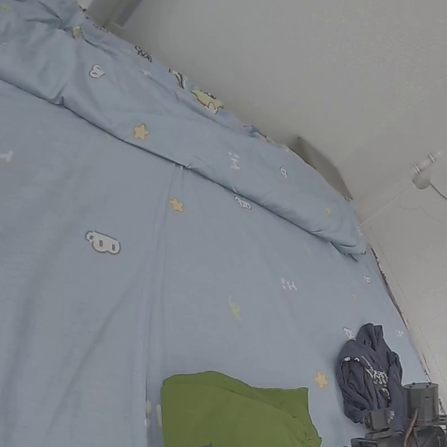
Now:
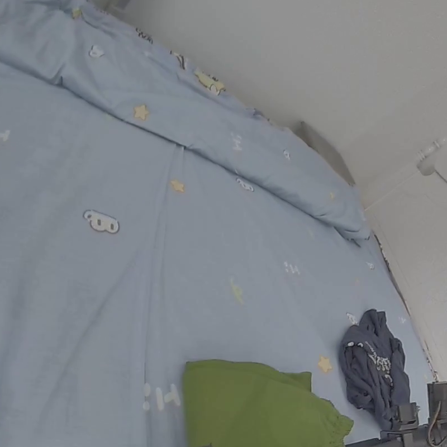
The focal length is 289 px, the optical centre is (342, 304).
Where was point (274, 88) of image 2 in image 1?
[271, 104]
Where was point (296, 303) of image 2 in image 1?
[293, 319]
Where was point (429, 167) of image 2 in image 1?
[425, 180]
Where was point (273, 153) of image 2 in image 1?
[270, 171]
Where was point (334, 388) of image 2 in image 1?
[330, 403]
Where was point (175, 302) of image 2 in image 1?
[175, 320]
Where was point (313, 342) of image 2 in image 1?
[310, 358]
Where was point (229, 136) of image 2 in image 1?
[226, 155]
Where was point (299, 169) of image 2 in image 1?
[296, 186]
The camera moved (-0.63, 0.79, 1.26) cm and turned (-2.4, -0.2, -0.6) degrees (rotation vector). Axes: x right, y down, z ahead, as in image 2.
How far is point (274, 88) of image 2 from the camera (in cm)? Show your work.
In image 1: (271, 104)
Lens distortion: too large to triangulate
Depth ≈ 133.3 cm
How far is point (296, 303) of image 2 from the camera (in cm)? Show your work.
In image 1: (293, 319)
Lens distortion: small
Corrected for the turn = (293, 319) rotated by (2.4, 0.2, 0.6) degrees = (294, 306)
Disparity in y = 306 - 303 = 3 px, too small to triangulate
Depth ≈ 60.2 cm
